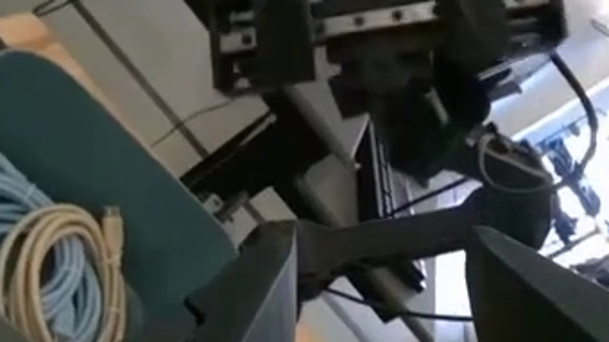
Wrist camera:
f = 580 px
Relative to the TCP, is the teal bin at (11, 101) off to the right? no
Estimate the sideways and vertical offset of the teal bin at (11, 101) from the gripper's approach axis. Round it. left: 27 centimeters, down: 7 centimeters
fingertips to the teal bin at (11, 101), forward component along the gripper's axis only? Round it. approximately 36 centimeters
